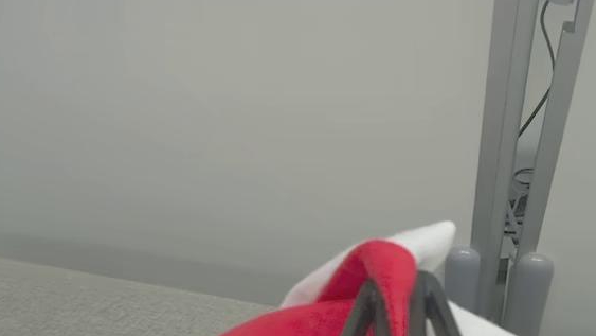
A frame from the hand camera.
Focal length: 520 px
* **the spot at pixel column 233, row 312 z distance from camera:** 30.9 cm
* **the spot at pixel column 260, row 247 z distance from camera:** 58.8 cm
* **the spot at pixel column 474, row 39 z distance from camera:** 40.2 cm
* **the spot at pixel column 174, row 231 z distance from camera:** 62.1 cm
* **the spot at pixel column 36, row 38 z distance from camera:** 58.0 cm
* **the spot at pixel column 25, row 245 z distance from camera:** 70.3 cm
